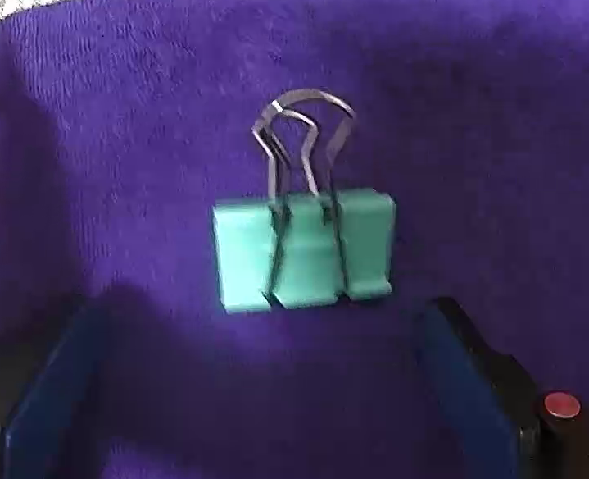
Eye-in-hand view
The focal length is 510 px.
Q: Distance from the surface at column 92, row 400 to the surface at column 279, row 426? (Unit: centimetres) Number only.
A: 4.6
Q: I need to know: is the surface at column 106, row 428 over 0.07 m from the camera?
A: Yes.
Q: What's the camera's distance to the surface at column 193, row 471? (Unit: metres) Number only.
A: 0.111
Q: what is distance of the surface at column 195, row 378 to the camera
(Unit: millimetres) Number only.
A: 119
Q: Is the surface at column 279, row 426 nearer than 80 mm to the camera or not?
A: No.
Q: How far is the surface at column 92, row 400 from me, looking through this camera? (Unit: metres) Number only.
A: 0.114
